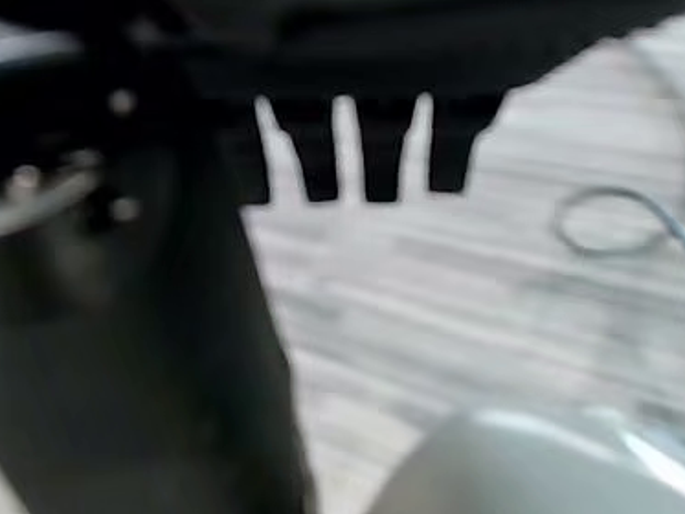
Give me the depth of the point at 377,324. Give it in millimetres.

675 mm.

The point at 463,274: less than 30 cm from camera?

No.

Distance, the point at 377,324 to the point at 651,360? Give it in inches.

11.6 in.

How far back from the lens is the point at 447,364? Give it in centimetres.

62.9 cm.

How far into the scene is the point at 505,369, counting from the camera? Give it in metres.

0.600 m.

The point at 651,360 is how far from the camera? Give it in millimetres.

544 mm.

